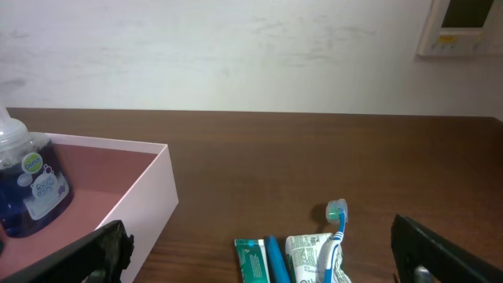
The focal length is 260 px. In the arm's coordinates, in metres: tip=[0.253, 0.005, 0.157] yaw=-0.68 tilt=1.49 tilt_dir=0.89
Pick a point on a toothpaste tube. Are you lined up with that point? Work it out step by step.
Toothpaste tube: at (250, 248)
Where the gripper would land if it went straight down: below the picture
Error right in the picture ≈ 0.000 m
Error up in the picture ≈ 0.119 m
Picture right, in the arm's axes = (cos(yaw), sin(yaw)) = (cos(-0.68), sin(-0.68)) = (0.778, -0.629)
Picture up, in the arm's axes = (-sin(yaw), cos(yaw)) = (0.629, 0.778)
Move = error right · picture right + error up · picture up = 0.000 · (0.778, -0.629) + 0.119 · (0.629, 0.778) = (0.075, 0.093) m
Goal = tip + move = (0.253, 0.005) + (0.075, 0.093) = (0.328, 0.098) m
Length of the move = √(0.075² + 0.093²) = 0.119 m
Lined up (within 0.02 m)? 0.119 ≥ 0.02, so no
